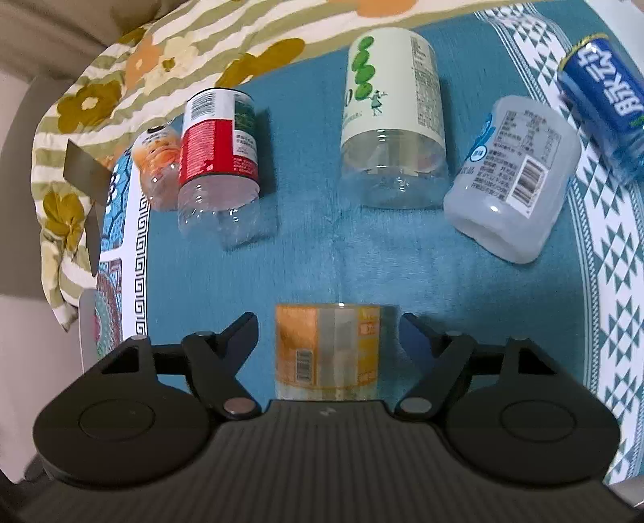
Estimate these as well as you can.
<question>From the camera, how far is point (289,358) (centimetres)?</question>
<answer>14.3 cm</answer>
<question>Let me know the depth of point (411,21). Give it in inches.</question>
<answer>16.3 in</answer>
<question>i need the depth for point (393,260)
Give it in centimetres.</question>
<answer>19.0 cm</answer>
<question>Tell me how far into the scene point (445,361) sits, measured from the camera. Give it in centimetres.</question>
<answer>7.4 cm</answer>
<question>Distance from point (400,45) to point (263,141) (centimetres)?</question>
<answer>14.6 cm</answer>
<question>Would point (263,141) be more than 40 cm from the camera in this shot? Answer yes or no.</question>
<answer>no</answer>
